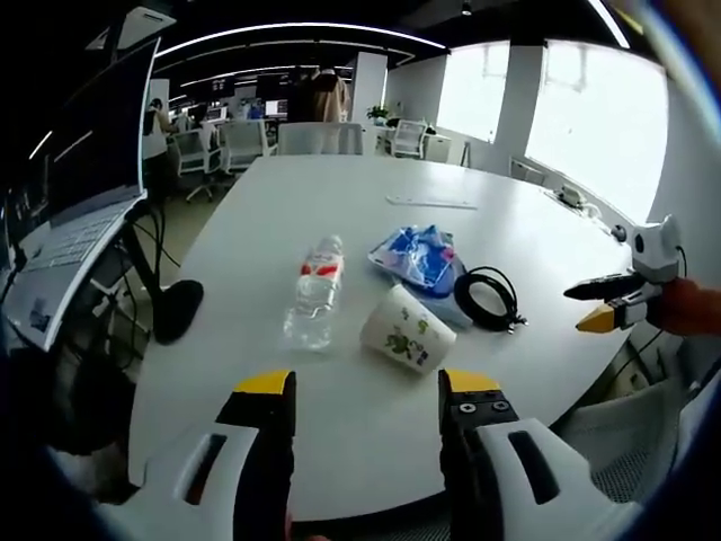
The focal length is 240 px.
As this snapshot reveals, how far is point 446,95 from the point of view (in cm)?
344.1

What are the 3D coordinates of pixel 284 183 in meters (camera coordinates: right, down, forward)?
(-0.248, -0.256, 0.648)

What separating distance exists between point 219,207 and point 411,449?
0.607m

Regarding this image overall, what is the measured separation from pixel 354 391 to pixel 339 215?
0.374 meters

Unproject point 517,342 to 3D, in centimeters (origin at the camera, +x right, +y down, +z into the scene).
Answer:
(20.7, 10.1, 27.1)

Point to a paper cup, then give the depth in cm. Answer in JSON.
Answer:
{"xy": [404, 328], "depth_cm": 21.3}

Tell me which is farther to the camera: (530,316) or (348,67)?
(348,67)

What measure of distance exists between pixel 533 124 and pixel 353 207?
3.000 m

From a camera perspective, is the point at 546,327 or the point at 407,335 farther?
the point at 546,327

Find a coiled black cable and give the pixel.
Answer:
(486, 295)

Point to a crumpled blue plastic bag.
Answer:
(419, 254)

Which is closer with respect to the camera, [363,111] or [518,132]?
[518,132]

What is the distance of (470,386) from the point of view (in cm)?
7.4

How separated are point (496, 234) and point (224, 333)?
58.8 cm

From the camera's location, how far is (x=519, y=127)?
218.6 cm

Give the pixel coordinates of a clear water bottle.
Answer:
[313,294]

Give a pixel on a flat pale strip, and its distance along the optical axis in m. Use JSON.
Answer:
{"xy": [430, 202], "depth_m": 0.630}

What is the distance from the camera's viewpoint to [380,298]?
1.043ft

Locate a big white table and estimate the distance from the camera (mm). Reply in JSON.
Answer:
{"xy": [372, 225], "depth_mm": 476}

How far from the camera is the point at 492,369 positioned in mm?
238

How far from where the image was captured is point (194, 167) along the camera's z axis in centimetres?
200.2

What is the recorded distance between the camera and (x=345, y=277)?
0.342m

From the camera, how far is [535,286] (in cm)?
37.5
